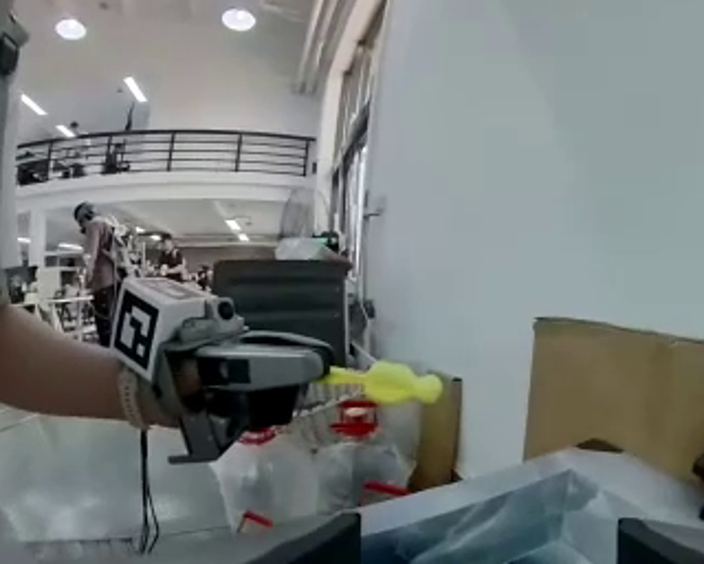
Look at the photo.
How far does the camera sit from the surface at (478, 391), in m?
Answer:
approximately 0.857m
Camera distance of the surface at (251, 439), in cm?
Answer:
approximately 82.3cm
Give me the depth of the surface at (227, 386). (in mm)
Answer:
approximately 274mm
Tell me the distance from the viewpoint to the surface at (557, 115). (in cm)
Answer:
approximately 62.6cm
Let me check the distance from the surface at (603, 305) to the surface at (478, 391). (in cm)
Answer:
approximately 49.0cm
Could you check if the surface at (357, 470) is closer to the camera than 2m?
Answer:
yep
